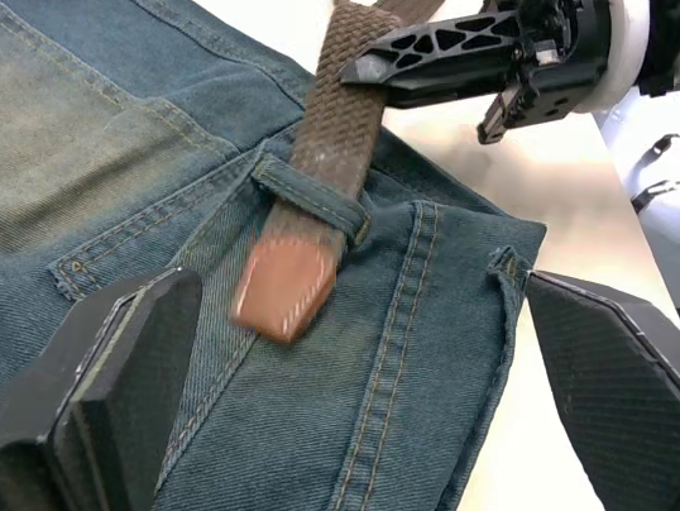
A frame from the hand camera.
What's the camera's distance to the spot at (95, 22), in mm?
292
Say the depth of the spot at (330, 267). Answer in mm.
204
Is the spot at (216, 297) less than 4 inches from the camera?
No.
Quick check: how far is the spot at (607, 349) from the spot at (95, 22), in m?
0.322
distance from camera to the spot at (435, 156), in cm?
30.5
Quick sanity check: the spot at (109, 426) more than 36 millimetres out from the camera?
Yes.
